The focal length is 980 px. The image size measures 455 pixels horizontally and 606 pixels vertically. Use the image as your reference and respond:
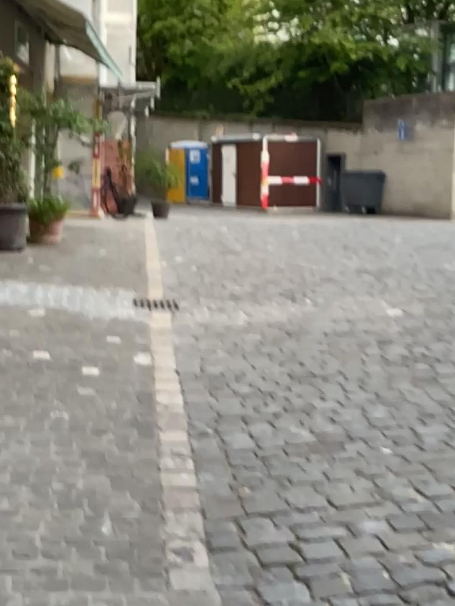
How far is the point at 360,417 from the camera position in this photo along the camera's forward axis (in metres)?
4.95

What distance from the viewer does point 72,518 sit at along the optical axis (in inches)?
141

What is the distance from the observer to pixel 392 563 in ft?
10.9

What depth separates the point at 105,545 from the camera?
3368 millimetres

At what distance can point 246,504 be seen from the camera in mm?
3832

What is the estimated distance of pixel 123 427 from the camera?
465 centimetres

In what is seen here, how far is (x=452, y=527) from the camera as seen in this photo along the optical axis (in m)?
3.60

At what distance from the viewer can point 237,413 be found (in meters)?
4.99

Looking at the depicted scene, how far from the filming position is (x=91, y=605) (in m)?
2.95
